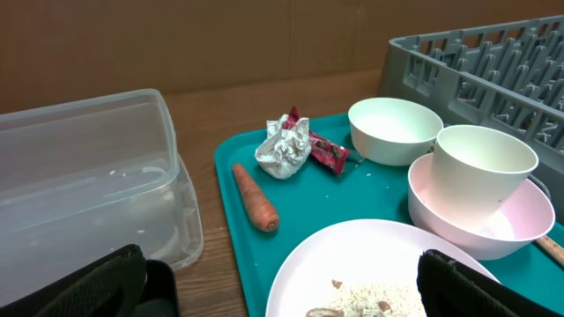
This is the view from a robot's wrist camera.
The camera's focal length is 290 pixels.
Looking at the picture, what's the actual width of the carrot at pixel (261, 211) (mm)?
22 mm

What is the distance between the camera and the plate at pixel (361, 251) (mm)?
264 mm

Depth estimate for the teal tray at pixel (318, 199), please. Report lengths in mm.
333 mm

